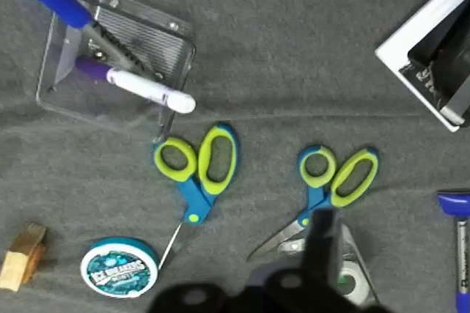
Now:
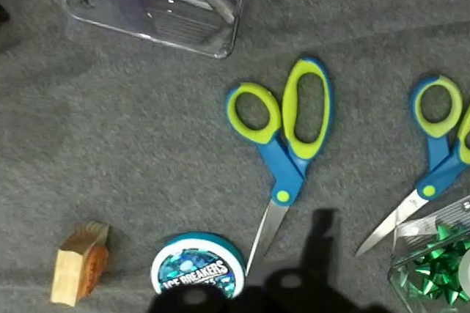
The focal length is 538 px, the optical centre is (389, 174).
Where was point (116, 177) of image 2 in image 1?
[55, 193]
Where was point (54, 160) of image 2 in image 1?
[3, 177]
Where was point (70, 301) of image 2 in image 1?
[14, 287]
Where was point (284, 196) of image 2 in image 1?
[195, 218]
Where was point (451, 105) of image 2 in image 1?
[328, 166]
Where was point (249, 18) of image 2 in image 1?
hidden
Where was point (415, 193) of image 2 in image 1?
[296, 222]
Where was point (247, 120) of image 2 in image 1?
[169, 162]
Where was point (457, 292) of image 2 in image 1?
hidden
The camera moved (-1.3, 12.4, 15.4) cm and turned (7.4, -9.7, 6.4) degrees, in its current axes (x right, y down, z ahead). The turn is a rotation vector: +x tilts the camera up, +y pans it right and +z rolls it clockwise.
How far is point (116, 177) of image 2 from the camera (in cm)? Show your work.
Match in image 1: (55, 193)
Lens distortion: small
With the camera's turn undone = (55, 193) rotated by (-7.4, 9.7, -6.4) degrees = (173, 289)
Shift in y = 289 - 177 = 112 px
Pixels from centre = 289 - 174 = 115 px
Depth = (focal length * move down - pixels from centre * move ahead) / shift = (538 * 12.4 - 115 * 15.4) / 112 = (6671.2 - 1771) / 112 = 4900.2 / 112 = 43.8 cm
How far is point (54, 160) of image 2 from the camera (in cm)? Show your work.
Match in image 1: (3, 177)
Lens distortion: small
With the camera's turn undone = (3, 177) rotated by (-7.4, 9.7, -6.4) degrees = (129, 278)
Shift in y = 278 - 160 = 118 px
Pixels from centre = 278 - 174 = 104 px
Depth = (focal length * move down - pixels from centre * move ahead) / shift = (538 * 12.4 - 104 * 15.4) / 118 = (6671.2 - 1601.6) / 118 = 5069.6 / 118 = 43.0 cm
